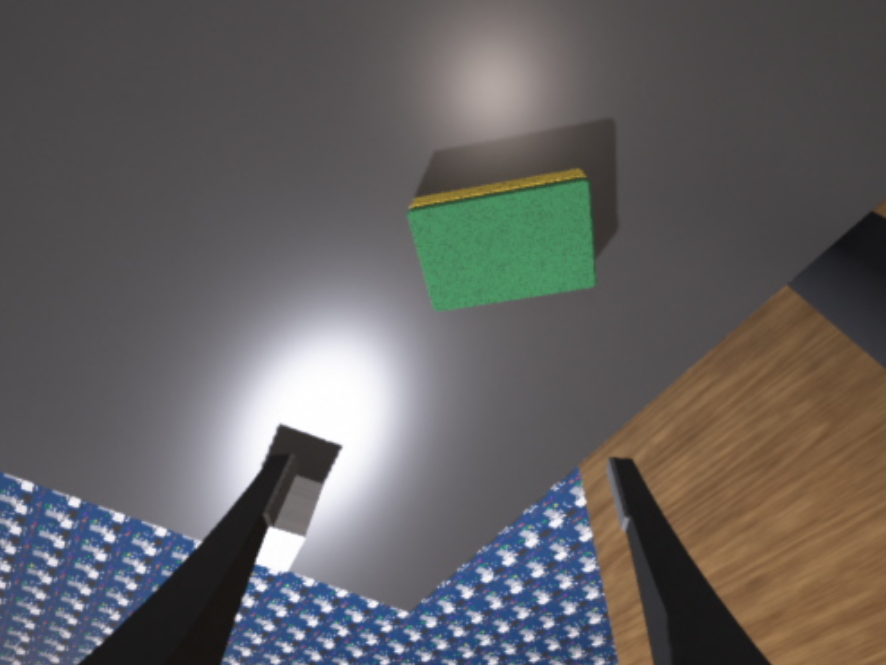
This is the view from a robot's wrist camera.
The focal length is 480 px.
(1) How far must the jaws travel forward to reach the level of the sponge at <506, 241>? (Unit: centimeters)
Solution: approximately 15.9 cm
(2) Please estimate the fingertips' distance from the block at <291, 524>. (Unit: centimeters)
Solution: approximately 29.8 cm
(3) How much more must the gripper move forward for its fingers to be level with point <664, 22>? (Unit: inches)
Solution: approximately 7.3 in
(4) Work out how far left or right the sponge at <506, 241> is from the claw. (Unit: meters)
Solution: right 0.019 m
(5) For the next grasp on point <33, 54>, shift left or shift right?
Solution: left
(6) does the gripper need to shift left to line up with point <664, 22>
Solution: nope
